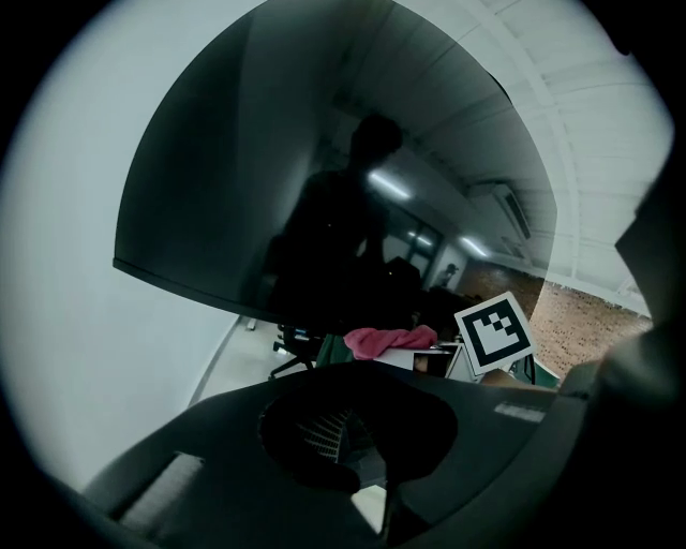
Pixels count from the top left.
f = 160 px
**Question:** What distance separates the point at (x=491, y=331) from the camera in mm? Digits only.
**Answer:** 119

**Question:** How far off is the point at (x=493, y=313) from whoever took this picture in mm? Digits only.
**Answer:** 128

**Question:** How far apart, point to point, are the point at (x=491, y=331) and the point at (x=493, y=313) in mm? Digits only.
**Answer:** 21

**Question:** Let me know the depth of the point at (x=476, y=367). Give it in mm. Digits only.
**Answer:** 112

